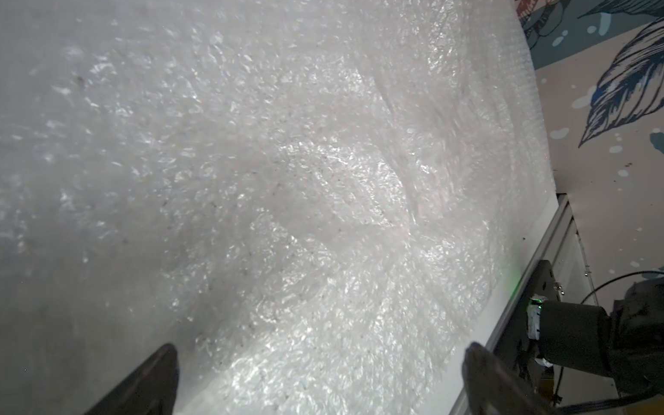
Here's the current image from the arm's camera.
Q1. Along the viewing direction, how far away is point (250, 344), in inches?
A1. 5.5 in.

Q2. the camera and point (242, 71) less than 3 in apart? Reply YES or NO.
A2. NO.

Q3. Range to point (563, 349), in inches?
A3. 12.4 in.

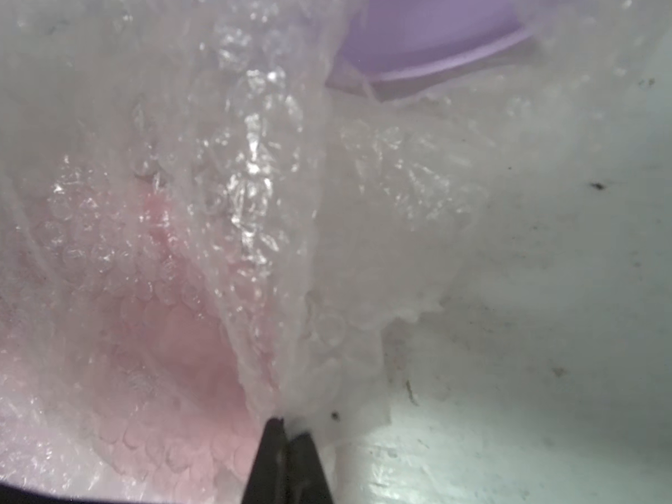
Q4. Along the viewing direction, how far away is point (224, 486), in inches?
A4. 6.4 in.

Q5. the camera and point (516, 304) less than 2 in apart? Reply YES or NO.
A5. NO.

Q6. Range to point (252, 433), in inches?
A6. 6.3 in.

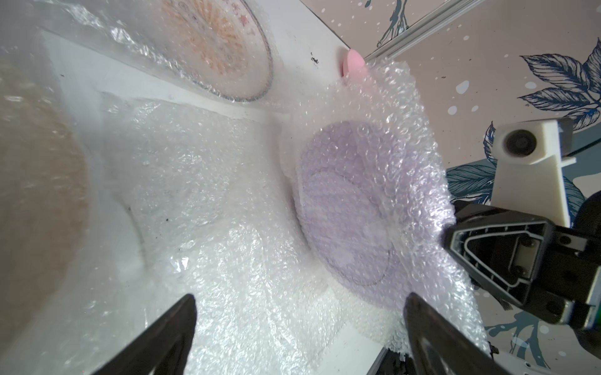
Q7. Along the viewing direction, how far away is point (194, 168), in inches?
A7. 8.3 in.

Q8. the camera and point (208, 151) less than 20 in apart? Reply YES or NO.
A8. YES.

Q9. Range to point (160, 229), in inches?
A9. 7.0 in.

